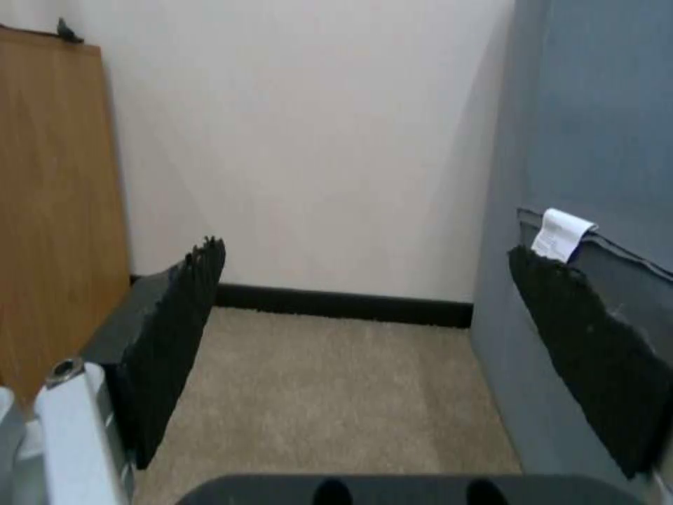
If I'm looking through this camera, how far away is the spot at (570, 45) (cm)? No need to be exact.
53 centimeters
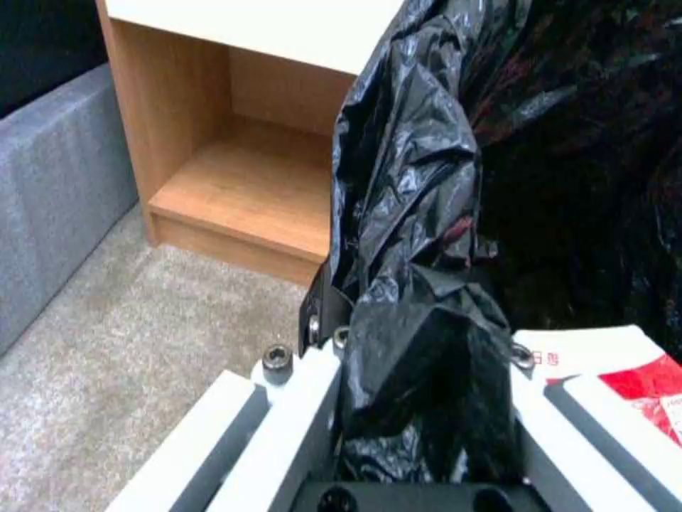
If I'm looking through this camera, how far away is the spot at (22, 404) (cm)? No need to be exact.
40 centimeters
